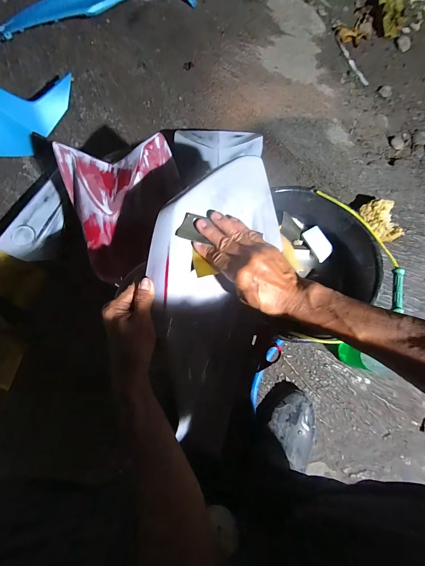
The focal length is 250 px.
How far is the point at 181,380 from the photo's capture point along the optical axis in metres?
0.371

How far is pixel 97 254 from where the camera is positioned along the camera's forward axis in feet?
1.526

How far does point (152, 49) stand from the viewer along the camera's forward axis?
0.828 m

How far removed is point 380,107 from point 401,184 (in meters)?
0.323

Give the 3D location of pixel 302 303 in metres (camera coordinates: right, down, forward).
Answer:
(0.108, 0.025, 0.298)

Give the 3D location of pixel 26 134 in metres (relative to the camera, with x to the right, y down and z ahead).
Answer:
(-0.500, -0.399, 0.667)

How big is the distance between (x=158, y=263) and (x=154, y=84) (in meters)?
0.754

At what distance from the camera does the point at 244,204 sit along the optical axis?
0.391 metres

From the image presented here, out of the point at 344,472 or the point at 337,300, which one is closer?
the point at 337,300

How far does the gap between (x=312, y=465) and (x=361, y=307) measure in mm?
456

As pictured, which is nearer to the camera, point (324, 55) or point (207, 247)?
point (207, 247)

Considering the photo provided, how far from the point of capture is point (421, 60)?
876mm

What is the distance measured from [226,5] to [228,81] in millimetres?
358

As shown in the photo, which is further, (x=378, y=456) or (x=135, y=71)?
(x=135, y=71)

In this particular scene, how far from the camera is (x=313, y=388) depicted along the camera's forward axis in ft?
1.834

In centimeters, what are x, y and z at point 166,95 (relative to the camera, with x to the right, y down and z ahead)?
(-14.4, -58.1, 76.9)

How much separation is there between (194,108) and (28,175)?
1.725 ft

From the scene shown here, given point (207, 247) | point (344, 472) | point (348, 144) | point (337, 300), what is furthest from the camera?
point (348, 144)

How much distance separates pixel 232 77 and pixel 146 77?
275 mm

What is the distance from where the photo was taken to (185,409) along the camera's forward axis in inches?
14.75

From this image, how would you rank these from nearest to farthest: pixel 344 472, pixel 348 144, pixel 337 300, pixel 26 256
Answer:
pixel 337 300, pixel 344 472, pixel 26 256, pixel 348 144

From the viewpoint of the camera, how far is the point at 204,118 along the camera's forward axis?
0.754 meters

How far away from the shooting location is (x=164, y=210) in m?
0.351
